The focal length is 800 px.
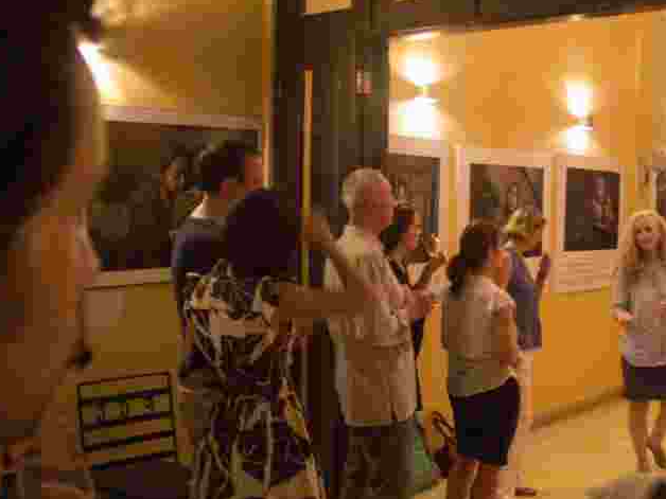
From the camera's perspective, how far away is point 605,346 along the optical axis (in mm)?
8422

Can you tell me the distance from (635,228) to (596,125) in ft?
8.91

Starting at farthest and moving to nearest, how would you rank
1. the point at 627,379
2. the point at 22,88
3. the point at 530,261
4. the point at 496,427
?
the point at 530,261 > the point at 627,379 > the point at 496,427 > the point at 22,88

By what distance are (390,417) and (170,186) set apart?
1.87 meters

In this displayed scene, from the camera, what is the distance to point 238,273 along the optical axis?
2925 mm

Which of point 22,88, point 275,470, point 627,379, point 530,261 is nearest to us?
point 22,88

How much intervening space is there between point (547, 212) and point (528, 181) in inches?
18.1

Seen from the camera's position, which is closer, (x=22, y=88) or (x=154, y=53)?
(x=22, y=88)

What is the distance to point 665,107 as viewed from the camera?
29.7 ft

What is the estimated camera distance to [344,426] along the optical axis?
4.56 meters

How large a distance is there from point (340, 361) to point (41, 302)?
11.4 feet

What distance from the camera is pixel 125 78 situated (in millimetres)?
4481

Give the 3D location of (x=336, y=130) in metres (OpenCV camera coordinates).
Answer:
(0.02, -0.69, 4.67)

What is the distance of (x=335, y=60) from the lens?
471 cm

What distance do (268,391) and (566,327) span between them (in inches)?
216

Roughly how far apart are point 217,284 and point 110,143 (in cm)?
185

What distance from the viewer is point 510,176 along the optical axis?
7083 mm

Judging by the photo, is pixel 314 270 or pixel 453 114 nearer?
pixel 314 270

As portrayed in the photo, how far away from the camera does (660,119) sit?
29.4 feet

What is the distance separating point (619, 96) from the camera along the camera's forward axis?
28.0 ft

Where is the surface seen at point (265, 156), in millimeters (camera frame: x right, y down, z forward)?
(-428, -600, 5209)

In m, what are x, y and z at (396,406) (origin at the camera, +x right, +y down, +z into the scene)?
(0.31, 0.77, 3.90)

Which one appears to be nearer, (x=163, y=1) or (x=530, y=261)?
(x=163, y=1)
